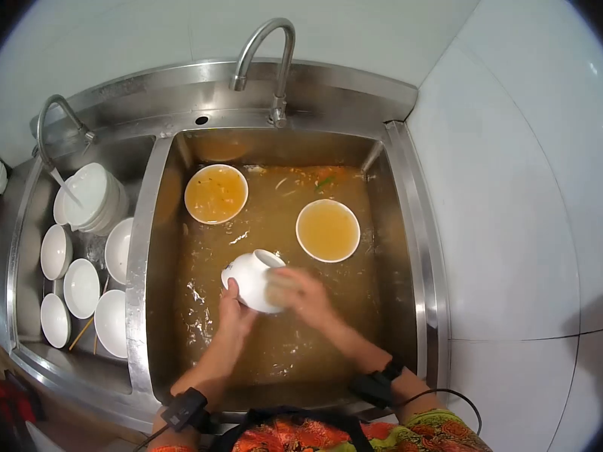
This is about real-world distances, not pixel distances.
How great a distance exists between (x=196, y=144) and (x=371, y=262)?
531 millimetres

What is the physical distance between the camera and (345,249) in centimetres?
56.6

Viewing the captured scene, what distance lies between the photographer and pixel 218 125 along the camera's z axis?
478 millimetres

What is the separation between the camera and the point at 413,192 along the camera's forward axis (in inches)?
18.80

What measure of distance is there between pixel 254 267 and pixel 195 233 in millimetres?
186

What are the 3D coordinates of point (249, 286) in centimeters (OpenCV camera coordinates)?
(-10.8, 12.4, 46.1)

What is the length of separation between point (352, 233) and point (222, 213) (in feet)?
1.09

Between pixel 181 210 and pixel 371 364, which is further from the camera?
pixel 181 210

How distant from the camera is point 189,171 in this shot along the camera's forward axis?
1.869 ft

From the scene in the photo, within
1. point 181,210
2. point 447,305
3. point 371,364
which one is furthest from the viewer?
point 181,210

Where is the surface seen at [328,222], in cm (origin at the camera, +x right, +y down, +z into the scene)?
(6.7, -0.9, 56.8)

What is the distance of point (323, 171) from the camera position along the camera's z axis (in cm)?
63.6

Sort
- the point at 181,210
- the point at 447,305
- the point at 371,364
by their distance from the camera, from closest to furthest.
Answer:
the point at 371,364, the point at 447,305, the point at 181,210

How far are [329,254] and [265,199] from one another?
21.7 cm

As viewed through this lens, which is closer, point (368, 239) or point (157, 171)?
point (157, 171)

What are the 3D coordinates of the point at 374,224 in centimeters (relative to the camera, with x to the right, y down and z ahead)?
(19.7, -0.6, 60.3)

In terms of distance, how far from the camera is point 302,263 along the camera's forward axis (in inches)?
21.93

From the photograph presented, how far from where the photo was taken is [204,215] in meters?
0.55

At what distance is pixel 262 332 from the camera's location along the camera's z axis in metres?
0.49

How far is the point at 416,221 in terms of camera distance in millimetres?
453

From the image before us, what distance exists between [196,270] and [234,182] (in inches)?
9.52

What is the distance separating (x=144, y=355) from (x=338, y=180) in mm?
622
